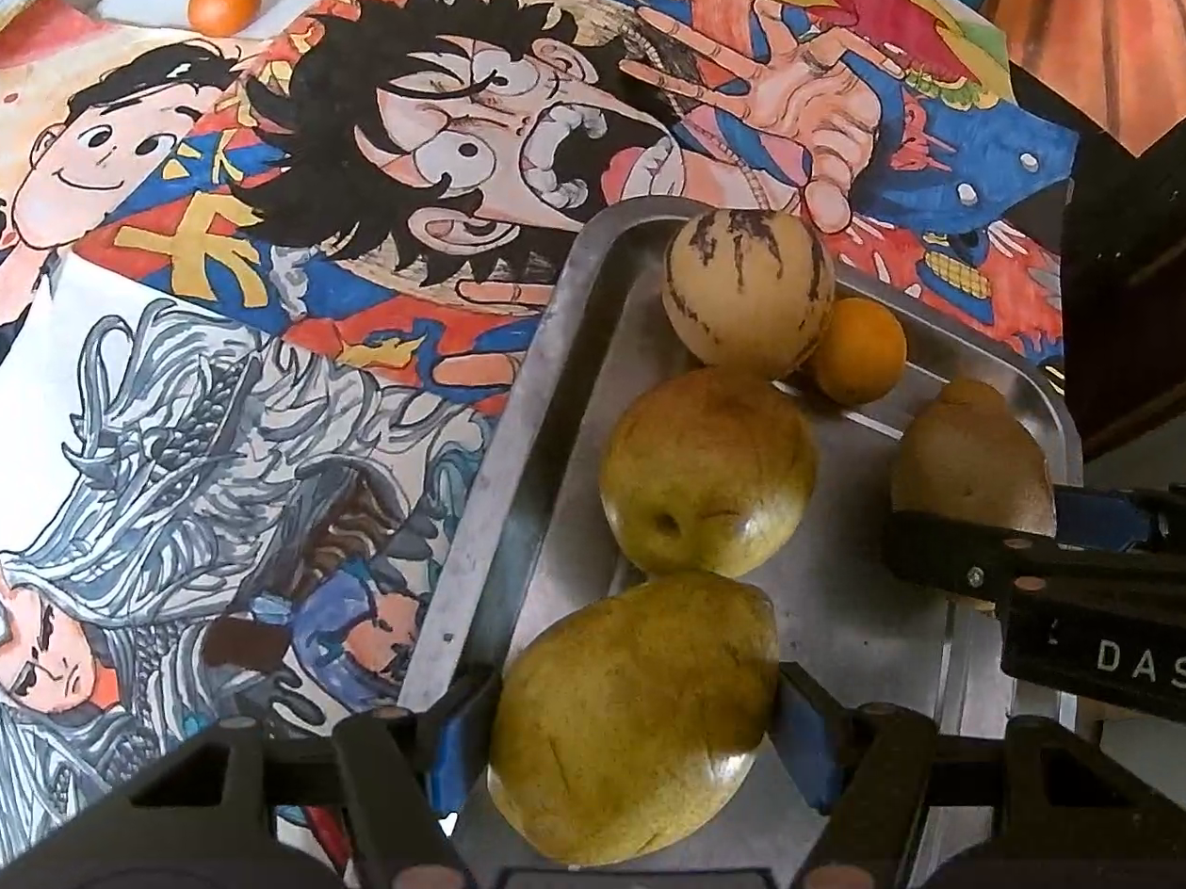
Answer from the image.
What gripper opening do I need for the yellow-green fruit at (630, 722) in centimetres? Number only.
5.9
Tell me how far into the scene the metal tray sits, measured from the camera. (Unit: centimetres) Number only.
18.0
